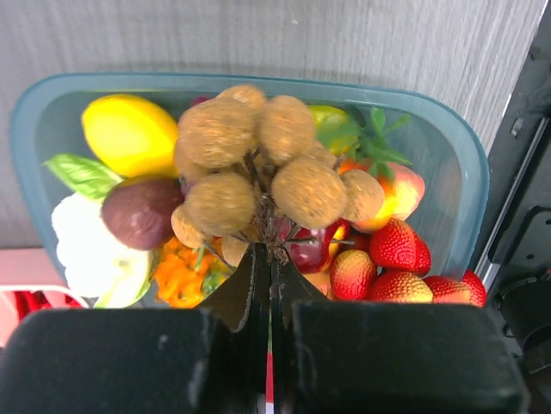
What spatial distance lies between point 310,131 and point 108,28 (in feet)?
0.82

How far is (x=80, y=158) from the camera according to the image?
0.917ft

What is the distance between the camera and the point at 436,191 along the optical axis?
1.025 ft

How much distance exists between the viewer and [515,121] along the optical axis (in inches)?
11.14

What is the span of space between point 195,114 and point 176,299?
0.20m

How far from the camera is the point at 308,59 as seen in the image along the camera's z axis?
10.70 inches

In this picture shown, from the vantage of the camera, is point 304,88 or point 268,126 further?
point 304,88

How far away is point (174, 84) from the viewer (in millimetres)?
223

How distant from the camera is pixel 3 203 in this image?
15.77 inches

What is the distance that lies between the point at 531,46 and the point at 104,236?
36.3 centimetres

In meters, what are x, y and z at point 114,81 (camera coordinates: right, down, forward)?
(-0.111, -0.087, 0.228)

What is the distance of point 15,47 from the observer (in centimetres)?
30.2

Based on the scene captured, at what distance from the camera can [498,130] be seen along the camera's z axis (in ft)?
0.91

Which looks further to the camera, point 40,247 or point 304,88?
point 40,247

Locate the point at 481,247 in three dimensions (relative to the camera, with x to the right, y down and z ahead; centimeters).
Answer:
(21.2, 3.9, 34.5)

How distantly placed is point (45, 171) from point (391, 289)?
287mm
